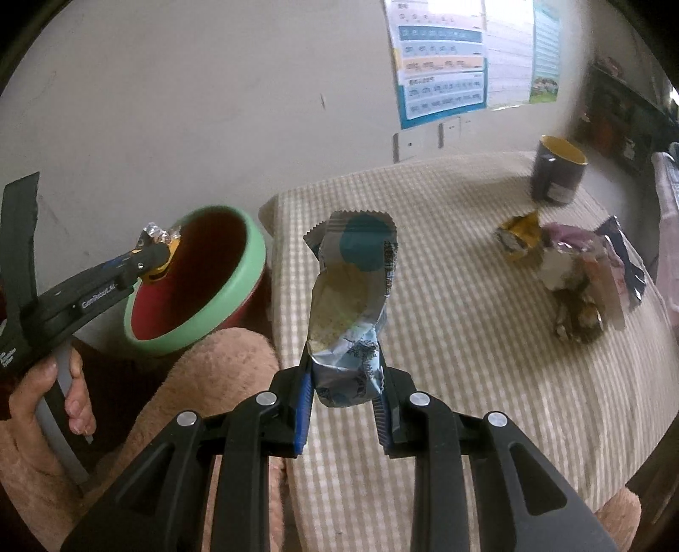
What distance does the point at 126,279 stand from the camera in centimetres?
12.4

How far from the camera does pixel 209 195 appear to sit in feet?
1.517

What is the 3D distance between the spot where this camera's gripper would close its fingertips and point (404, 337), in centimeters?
11.7

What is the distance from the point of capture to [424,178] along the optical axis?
353mm

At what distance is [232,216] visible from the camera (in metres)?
0.345

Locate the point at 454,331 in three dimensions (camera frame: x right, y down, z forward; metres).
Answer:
(0.106, 0.042, 0.224)

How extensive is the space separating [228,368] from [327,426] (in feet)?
0.312

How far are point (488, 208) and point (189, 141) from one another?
50.2 centimetres

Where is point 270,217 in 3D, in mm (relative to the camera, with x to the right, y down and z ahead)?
(-111, -108, 394)

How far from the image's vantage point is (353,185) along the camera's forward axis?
36.8 centimetres

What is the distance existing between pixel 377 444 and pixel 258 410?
0.504 ft

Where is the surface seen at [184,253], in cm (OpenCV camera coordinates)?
(-27.6, -5.8, 40.2)

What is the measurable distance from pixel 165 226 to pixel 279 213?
29.3 cm

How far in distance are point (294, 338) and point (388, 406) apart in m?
0.175

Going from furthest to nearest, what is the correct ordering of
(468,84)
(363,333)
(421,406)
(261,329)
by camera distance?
(468,84), (261,329), (363,333), (421,406)

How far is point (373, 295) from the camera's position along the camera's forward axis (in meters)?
0.102

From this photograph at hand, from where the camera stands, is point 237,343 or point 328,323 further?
point 237,343

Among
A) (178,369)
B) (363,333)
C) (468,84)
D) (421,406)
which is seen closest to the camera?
(421,406)

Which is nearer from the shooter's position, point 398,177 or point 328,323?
point 328,323

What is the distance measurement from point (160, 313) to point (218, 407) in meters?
0.307

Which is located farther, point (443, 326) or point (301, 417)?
point (443, 326)

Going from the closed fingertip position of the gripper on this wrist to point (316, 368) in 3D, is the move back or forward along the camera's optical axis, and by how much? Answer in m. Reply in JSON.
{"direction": "back", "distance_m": 0.034}

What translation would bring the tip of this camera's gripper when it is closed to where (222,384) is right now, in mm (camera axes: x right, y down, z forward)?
(-95, 42, 54)

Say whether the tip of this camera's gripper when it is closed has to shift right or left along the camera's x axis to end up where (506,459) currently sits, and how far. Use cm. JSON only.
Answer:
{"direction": "right", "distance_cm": 4.2}

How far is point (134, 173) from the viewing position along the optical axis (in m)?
0.334

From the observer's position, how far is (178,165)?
1.246ft

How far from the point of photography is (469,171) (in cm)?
34.8
